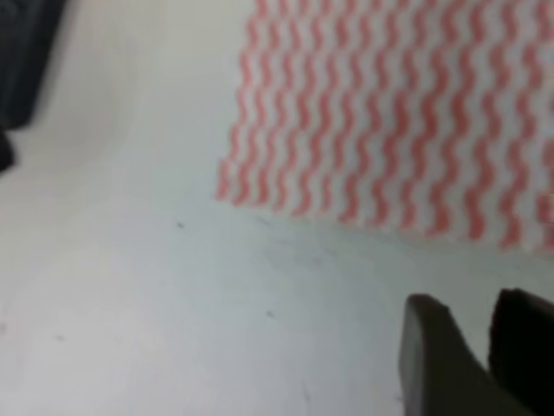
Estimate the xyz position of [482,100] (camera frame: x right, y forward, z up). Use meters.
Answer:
(0.098, 0.241, 0.056)

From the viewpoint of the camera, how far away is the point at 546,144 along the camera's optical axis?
225mm

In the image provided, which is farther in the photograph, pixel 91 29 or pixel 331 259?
pixel 91 29

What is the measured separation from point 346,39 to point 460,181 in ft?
0.33

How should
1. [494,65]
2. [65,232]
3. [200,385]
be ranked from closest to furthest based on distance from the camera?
1. [494,65]
2. [200,385]
3. [65,232]

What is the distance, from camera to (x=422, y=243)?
247mm

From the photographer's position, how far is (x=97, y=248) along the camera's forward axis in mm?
366

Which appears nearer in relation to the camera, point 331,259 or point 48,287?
point 331,259

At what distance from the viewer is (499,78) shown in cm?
23.9

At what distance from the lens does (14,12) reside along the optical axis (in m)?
0.44

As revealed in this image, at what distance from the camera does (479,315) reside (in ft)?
0.76

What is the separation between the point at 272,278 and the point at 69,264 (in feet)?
0.57

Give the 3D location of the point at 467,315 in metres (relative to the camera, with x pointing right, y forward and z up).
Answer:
(0.088, 0.232, -0.041)

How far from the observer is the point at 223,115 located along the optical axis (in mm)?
321

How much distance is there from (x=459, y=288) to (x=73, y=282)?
26.4cm

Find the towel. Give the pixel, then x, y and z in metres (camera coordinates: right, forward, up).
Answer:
(389, 113), at (0.061, 0.264, 0.055)

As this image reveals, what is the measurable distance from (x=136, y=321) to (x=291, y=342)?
11.4 cm

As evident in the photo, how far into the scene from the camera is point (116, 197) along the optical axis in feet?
1.19
